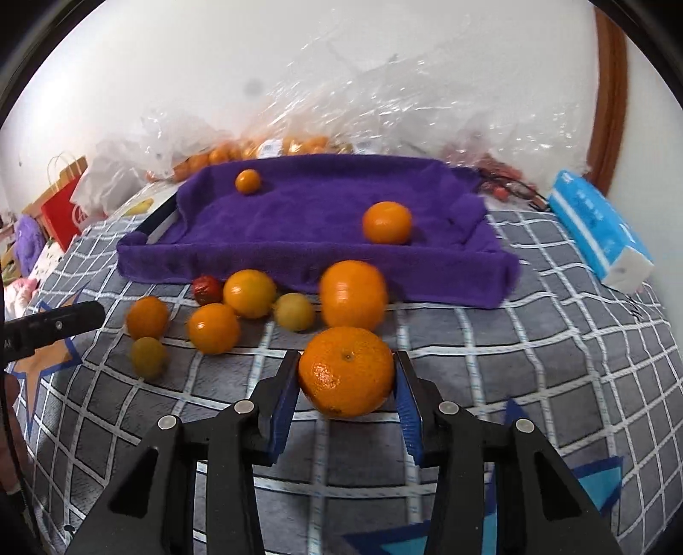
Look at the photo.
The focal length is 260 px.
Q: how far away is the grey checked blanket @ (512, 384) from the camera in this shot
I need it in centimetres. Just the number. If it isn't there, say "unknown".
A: 12.4
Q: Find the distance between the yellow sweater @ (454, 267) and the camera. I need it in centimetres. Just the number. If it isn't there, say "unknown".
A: unknown
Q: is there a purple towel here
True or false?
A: true
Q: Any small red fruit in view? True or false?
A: true
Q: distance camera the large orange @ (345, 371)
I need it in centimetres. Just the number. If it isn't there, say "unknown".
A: 9.6
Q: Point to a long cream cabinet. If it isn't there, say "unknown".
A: unknown
